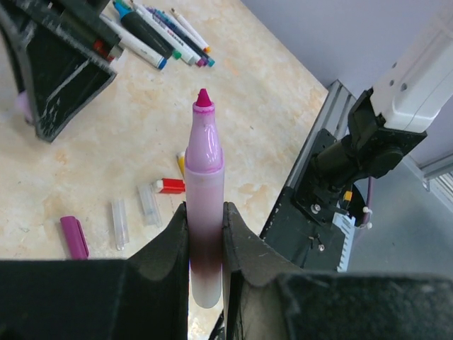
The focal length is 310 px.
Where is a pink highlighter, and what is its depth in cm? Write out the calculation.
Pixel: (204, 161)
Endpoints: (186, 198), (223, 198)
Span in the image = 223 - 186 = 37 px
True span: about 1.3 cm
Distance = focal length * true span / span in the image = 310 * 1.3 / 37 = 10.9 cm
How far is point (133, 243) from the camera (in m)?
0.276
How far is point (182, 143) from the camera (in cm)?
36.1
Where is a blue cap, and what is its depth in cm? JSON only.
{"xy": [121, 14], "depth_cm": 39.4}
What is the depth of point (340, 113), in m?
0.623
